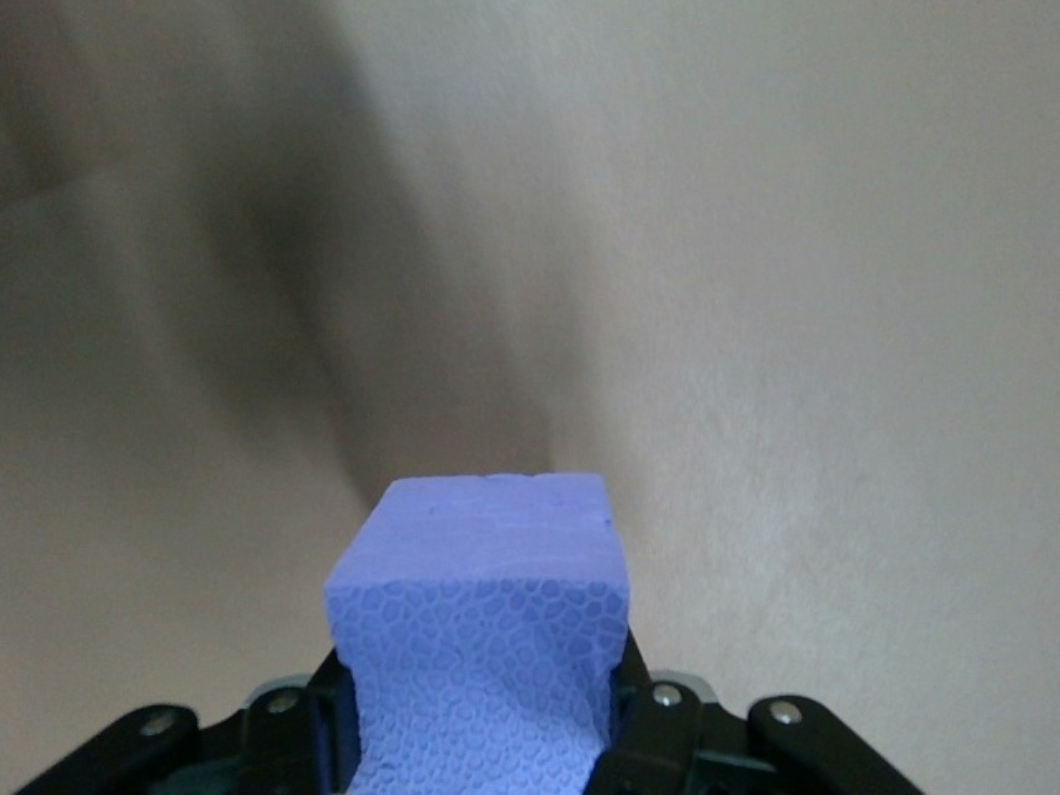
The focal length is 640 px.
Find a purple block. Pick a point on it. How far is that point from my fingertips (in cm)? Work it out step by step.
Where the fingertips would meet: at (491, 633), depth ≈ 16.4 cm
Purple block: at (476, 600), depth ≈ 12.2 cm
Forward = object depth − fingertip depth = 12.2 − 16.4 = -4.2 cm
Right of the fingertips ≈ 0.0 cm
Down from the fingertips ≈ -2.2 cm
Total distance = √(forward² + right² + down²) = √((-4.2)² + 0.0² + (-2.2)²) = 4.7 cm
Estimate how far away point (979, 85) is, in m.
0.21
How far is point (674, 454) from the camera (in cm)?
22.5
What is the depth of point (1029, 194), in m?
0.21
